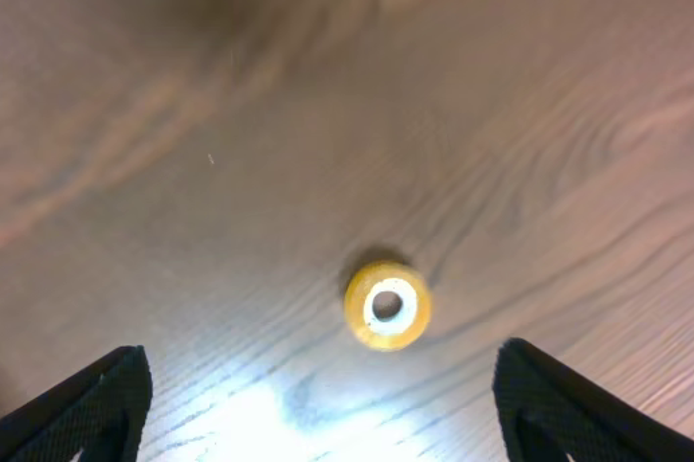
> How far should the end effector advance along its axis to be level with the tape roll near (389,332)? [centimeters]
Close to 16 centimeters.
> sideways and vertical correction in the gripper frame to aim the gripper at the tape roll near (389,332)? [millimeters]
It's 49 millimeters to the right and 115 millimeters down in the gripper's frame.
